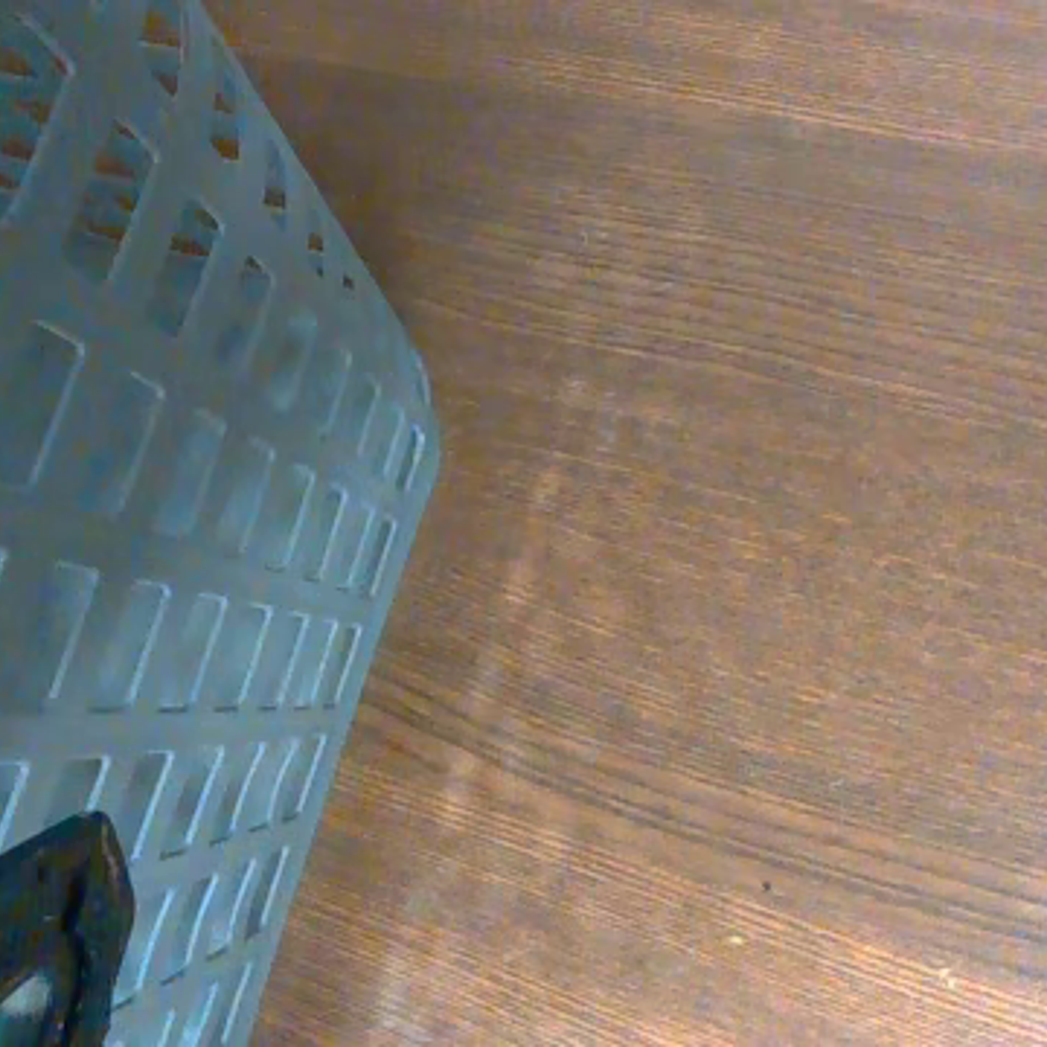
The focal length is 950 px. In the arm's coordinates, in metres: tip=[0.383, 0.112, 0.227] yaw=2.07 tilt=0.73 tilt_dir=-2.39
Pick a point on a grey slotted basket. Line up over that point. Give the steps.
Grey slotted basket: pixel (50, 420)
Where the gripper would land: (751, 793)
Gap right in the picture ≈ -0.099 m
Gap up in the picture ≈ 0.064 m
Picture right, in the arm's axes = (cos(yaw), sin(yaw)) = (cos(2.07), sin(2.07)) = (-0.479, 0.878)
Picture up, in the arm's axes = (-sin(yaw), cos(yaw)) = (-0.878, -0.479)
Move = gap right × picture right + gap up × picture up = -0.099 × (-0.479, 0.878) + 0.064 × (-0.878, -0.479) = (-0.009, -0.118) m
New position = tip + move = (0.383, 0.112) + (-0.009, -0.118) = (0.374, -0.006) m
Length of the move = √((-0.009)² + (-0.118)²) = 0.118 m
Lined up already (within 0.02 m)? 0.118 ≥ 0.02, so no
